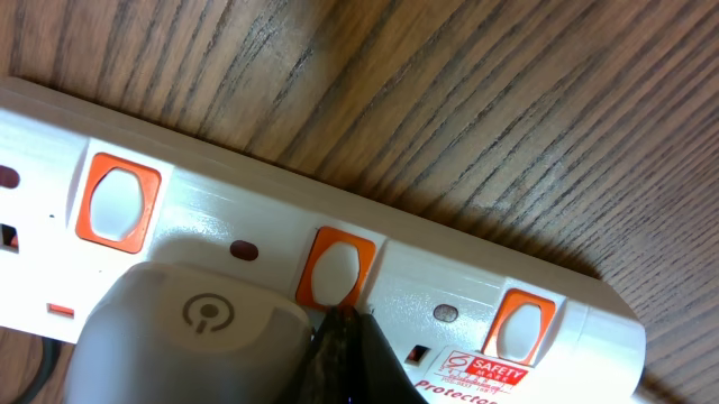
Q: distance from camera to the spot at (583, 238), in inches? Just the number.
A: 4.5
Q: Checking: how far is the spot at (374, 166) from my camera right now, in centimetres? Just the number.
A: 10.4
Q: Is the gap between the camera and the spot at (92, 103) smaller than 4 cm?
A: Nope.
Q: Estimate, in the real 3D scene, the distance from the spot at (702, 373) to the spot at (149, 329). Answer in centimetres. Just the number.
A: 19.6
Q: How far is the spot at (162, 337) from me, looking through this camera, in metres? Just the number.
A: 0.063
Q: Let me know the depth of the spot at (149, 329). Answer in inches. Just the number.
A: 2.5
